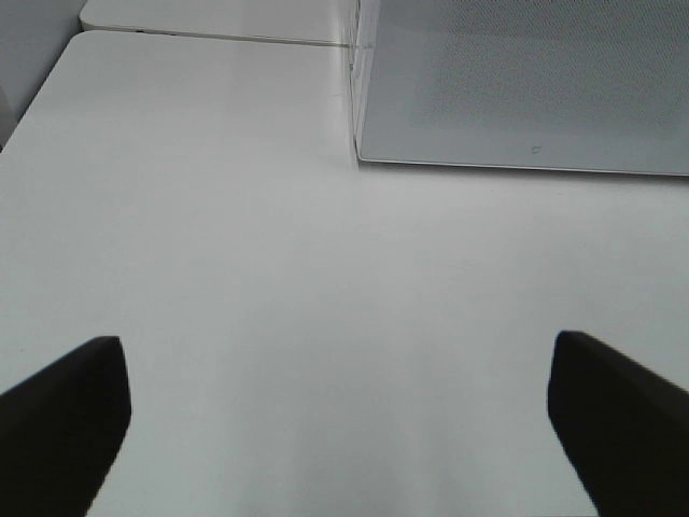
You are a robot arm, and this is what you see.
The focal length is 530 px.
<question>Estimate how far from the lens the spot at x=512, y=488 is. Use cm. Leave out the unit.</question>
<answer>34.2</answer>
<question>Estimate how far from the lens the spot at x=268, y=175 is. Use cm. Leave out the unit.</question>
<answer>52.0</answer>
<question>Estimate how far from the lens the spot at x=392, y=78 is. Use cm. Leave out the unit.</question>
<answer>44.9</answer>
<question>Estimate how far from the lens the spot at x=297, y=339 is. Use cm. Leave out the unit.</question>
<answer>40.1</answer>
